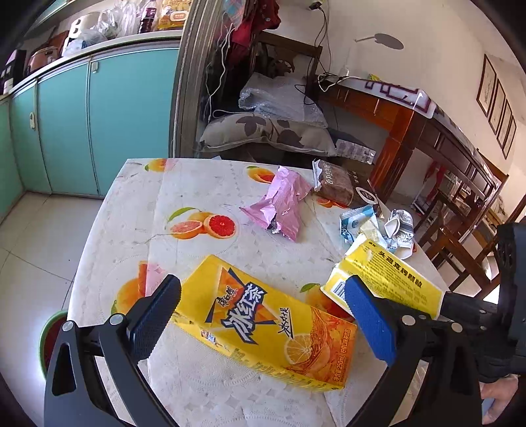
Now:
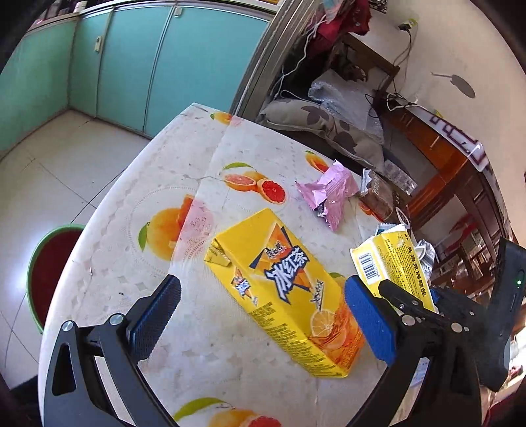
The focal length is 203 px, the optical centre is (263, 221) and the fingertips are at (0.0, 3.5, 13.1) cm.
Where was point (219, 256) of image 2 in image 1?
[179, 317]
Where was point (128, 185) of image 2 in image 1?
[87, 271]
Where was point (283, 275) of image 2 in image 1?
[242, 318]
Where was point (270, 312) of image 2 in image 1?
[242, 355]
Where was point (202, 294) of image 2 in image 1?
[181, 352]
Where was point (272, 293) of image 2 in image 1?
[235, 340]
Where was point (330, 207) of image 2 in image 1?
[283, 219]
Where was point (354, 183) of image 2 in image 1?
[304, 182]
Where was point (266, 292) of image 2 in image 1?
[229, 341]
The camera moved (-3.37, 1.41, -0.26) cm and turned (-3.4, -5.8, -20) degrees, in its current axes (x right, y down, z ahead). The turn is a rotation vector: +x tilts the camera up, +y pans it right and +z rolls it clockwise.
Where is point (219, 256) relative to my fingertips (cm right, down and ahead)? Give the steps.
Match in image 1: (179, 317)
Lens distortion: too large to triangulate
Depth by eye ~ 12.7 cm
Right of the camera = (x - centre x) * depth / focal length = (219 - 263) * 12.7 / 203 = -2.8 cm
Down from the camera = (y - centre y) * depth / focal length = (256 - 221) * 12.7 / 203 = 2.2 cm
From the fingertips = (right, down, depth) - fingertips = (-2.8, 2.2, 12.7) - (0.0, 3.5, 13.1) = (-2.8, -1.3, -0.4) cm
Would closing now pinch that exact spot? maybe
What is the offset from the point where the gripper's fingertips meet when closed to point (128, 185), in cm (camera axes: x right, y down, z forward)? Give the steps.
Match in image 1: (87, 271)
Lens distortion: too large to triangulate
Depth by eye ~ 15.7 cm
Right of the camera ~ -12.7 cm
Down from the camera ~ -3.3 cm
From the fingertips = (right, down, depth) - fingertips = (-12.7, -3.3, 15.7) - (0.0, 3.5, 13.1) = (-12.7, -6.8, 2.6) cm
Would closing now pinch that exact spot? no
